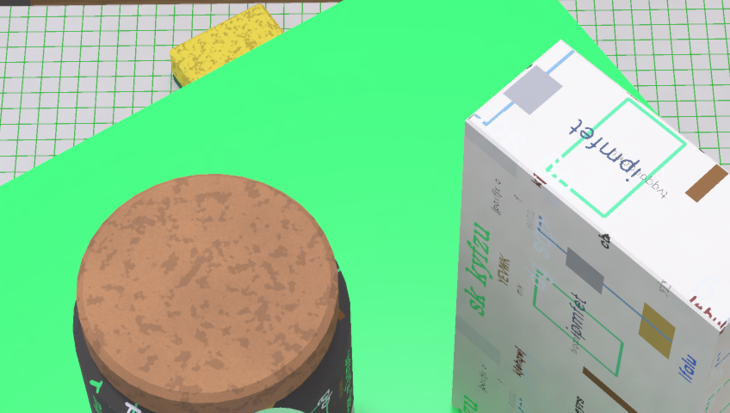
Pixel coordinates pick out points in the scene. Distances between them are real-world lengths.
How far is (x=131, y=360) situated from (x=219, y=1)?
1149 mm

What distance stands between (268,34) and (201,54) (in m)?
0.038

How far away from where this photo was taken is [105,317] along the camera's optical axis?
61.8cm

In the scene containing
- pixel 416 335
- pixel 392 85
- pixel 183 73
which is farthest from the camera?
pixel 183 73

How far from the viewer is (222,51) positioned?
123.1cm

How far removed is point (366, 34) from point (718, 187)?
10.38 inches

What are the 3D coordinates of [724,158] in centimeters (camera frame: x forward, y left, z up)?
(122.6, -19.4, 2.6)

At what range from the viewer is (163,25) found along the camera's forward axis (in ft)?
4.185

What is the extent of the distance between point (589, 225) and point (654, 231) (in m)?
0.017

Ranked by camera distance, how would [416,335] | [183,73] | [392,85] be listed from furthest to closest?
[183,73]
[392,85]
[416,335]

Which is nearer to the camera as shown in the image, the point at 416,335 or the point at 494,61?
the point at 416,335

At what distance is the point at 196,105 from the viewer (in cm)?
82.2

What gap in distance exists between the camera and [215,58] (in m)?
1.229

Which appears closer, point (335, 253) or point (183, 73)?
point (335, 253)

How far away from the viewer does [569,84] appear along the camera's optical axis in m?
0.614

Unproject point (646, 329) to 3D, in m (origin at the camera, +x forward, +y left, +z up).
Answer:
(0.607, -0.075, -0.033)

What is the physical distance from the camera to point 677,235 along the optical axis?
0.590 m

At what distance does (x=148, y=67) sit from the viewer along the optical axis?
1261mm

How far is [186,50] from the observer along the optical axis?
123.2 centimetres

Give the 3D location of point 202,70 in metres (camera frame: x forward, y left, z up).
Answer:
(1.225, 0.087, 0.073)

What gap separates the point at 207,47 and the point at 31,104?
10.4cm

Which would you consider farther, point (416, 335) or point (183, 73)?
point (183, 73)

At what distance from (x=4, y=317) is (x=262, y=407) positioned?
0.619 ft
